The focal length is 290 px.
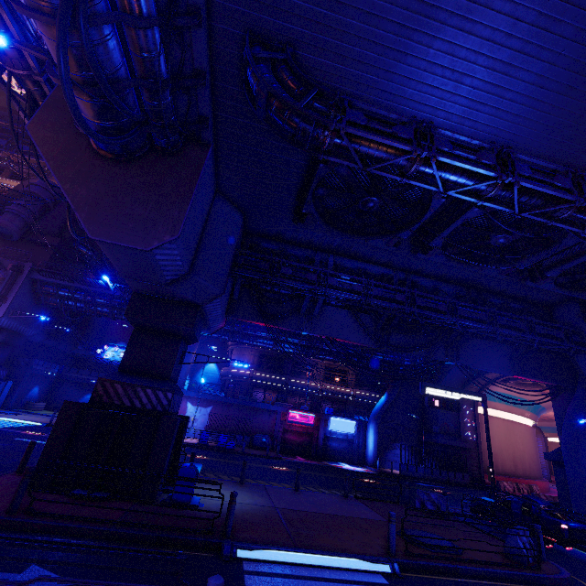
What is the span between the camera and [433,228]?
13.4 m

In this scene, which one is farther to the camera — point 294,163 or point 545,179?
point 294,163

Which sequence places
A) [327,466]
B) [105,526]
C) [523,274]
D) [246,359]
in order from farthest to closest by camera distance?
1. [246,359]
2. [327,466]
3. [523,274]
4. [105,526]

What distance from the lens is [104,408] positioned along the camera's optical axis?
36.4 feet

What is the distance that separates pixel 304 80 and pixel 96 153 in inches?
293

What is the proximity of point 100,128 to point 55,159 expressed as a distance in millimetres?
2047

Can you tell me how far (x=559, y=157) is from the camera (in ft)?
32.6

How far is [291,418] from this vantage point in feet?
113

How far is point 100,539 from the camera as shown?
7.37 metres

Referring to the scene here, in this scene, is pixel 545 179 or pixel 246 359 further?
pixel 246 359

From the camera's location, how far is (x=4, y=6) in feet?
31.4

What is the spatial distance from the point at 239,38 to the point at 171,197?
5.00 m

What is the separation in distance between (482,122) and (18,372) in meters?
43.4

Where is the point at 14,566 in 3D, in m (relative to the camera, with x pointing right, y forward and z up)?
(-5.51, 5.79, -5.40)

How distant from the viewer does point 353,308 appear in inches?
729

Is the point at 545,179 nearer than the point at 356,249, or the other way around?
the point at 545,179

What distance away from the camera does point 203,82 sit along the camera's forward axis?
902 centimetres

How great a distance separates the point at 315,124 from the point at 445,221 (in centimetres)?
759

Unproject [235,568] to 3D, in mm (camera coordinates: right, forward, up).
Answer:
(-1383, 7082, -6650)

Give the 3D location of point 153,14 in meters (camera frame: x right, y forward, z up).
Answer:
(-3.42, 7.17, 6.82)

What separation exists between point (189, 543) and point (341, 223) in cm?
1259

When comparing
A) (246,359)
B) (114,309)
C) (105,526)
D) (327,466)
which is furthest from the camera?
(246,359)

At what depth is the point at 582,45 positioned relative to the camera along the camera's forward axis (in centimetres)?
724
